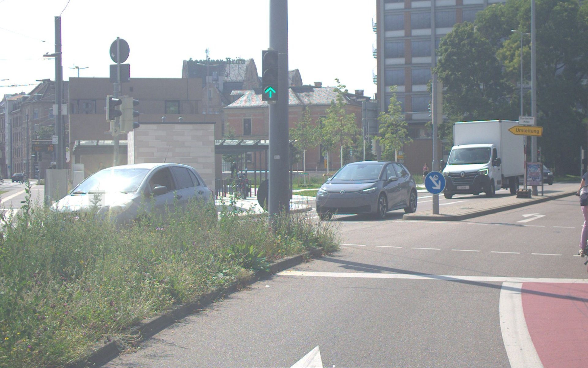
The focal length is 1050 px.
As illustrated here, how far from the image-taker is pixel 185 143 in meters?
35.2

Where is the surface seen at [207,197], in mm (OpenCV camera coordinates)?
(-1276, 262, 15798)

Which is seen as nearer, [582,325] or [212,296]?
[582,325]

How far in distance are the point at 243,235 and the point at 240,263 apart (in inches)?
40.5

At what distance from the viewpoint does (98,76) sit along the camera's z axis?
236ft

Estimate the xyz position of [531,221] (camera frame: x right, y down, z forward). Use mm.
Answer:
(5859, 1005, 25701)

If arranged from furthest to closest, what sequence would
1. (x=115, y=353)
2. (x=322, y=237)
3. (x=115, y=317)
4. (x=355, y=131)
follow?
(x=355, y=131) > (x=322, y=237) > (x=115, y=317) > (x=115, y=353)

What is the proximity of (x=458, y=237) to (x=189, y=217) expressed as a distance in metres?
8.49

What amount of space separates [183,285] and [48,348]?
3689 mm

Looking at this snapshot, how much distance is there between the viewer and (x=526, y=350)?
8.66 metres

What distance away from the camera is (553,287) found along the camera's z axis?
13.0 m

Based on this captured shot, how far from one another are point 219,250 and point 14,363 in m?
6.86

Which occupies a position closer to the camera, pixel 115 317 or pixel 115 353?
pixel 115 353

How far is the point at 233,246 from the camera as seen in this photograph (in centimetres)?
1334

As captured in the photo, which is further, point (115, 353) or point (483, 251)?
point (483, 251)

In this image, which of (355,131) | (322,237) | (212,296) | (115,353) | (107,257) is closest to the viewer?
(115,353)

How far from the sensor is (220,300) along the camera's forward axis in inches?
442

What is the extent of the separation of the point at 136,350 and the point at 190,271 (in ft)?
9.72

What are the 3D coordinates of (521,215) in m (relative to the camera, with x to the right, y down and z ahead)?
(6.21, 0.93, 28.40)

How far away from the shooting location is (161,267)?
10119mm

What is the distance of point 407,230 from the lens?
22579 millimetres

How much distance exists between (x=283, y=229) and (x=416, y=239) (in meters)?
5.07

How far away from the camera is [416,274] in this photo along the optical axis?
1411 cm
